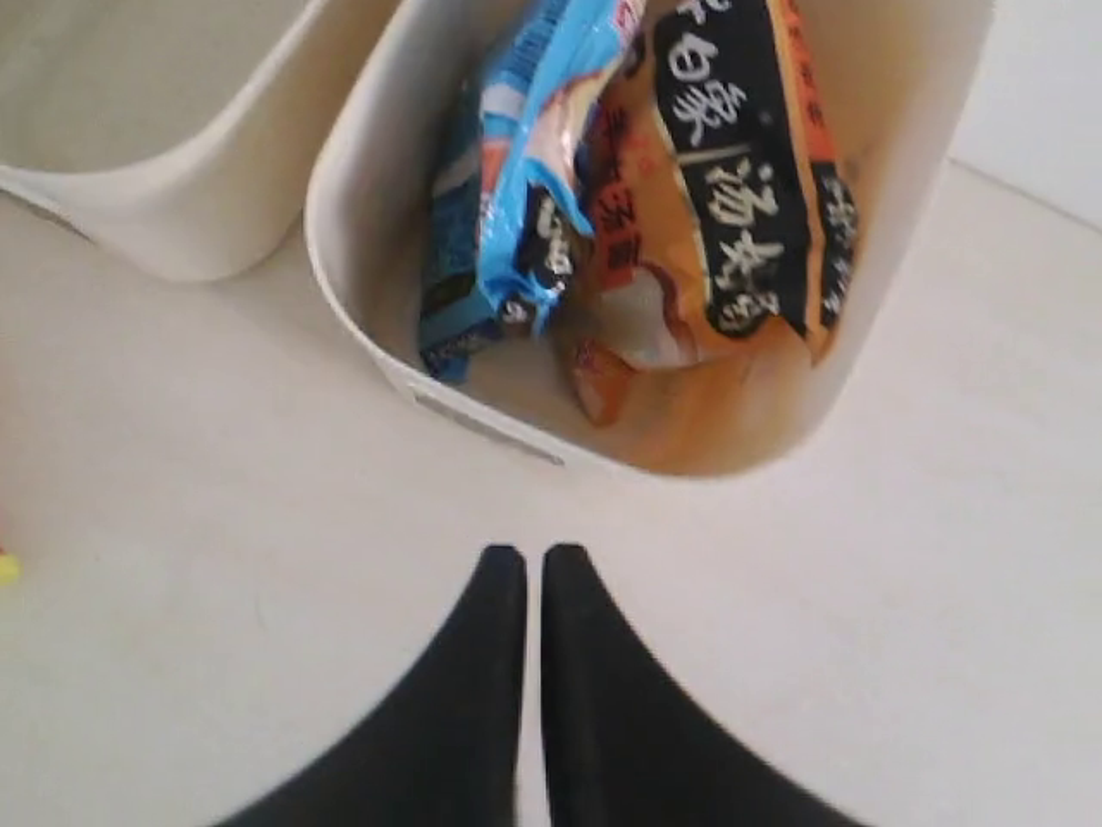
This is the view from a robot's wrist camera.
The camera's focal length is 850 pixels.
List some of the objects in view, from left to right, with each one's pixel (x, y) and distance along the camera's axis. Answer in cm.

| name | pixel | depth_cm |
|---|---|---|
| white plastic bin | [181, 138] | 39.4 |
| blue snack bag | [508, 219] | 25.0 |
| orange black snack bag | [722, 211] | 31.3 |
| white plastic bin | [896, 76] | 32.0 |

